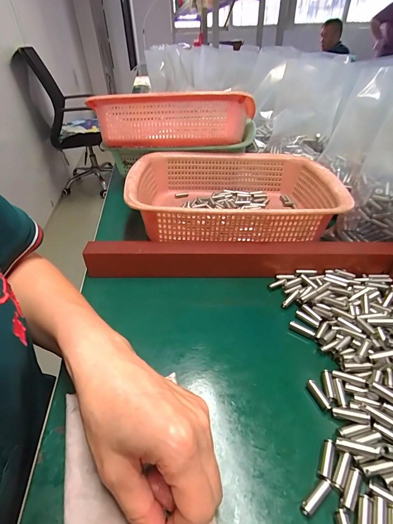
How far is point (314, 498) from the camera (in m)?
0.17
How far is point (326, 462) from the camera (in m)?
0.19
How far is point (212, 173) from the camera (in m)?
0.39
